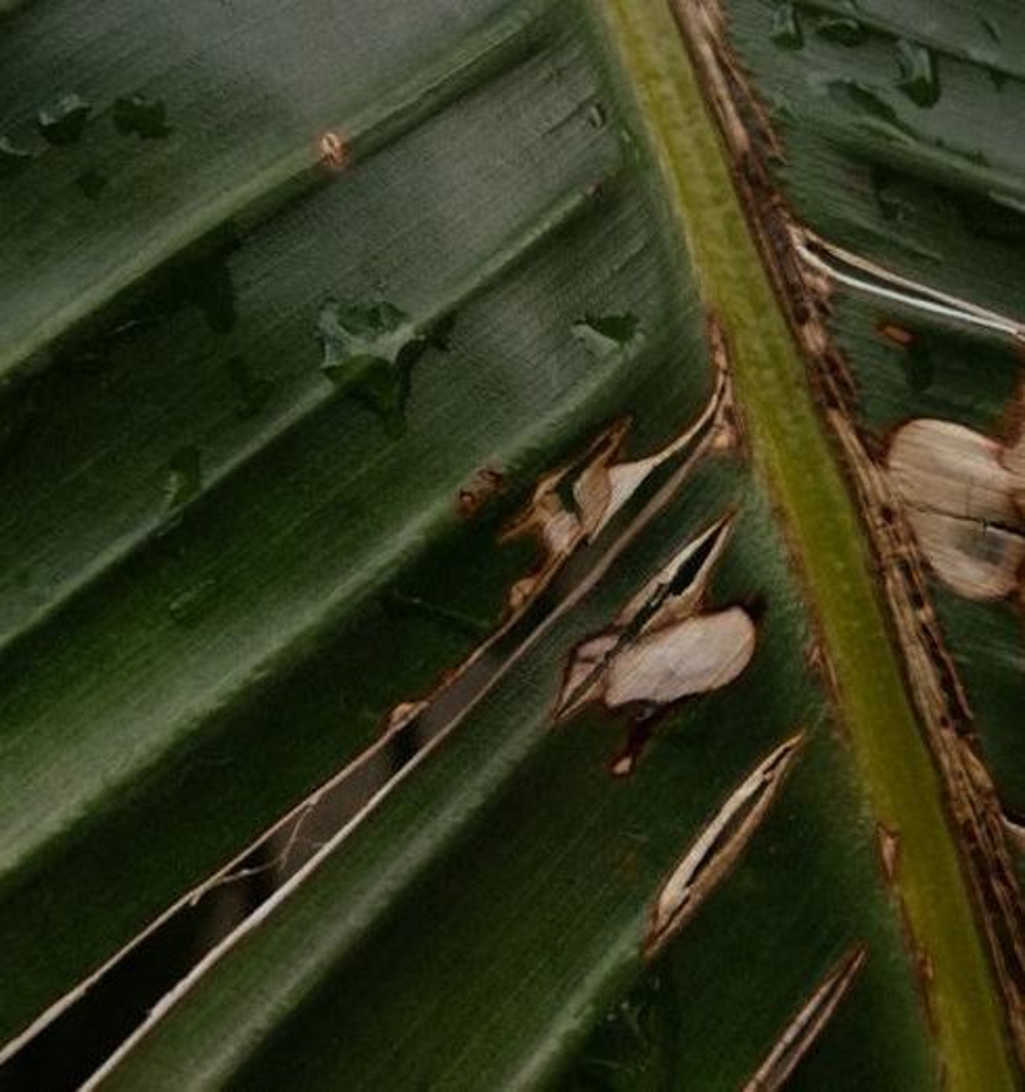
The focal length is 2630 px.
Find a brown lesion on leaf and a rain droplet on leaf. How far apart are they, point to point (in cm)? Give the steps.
Brown lesion on leaf: at (718, 848), depth ≈ 52.1 cm
Rain droplet on leaf: at (917, 74), depth ≈ 54.0 cm
Offset across the image ≈ 16.3 cm
Depth offset = 54.0 - 52.1 = 1.9 cm
Straight-line distance = √(offset across the image² + depth offset²) = √(16.3² + 1.9²) = 16.4 cm
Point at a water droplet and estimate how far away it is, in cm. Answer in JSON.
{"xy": [375, 354], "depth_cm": 50.4}
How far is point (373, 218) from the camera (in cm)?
50.9
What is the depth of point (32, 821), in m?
0.477
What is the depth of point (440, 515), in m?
0.502
